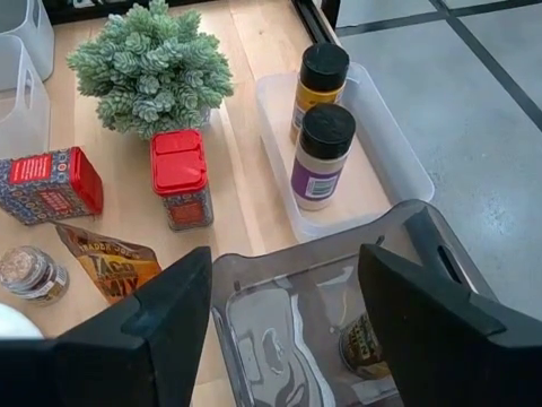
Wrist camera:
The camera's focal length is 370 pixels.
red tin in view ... yep
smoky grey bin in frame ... yep
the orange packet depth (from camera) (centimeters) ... 26.8
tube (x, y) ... not in view
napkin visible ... nope
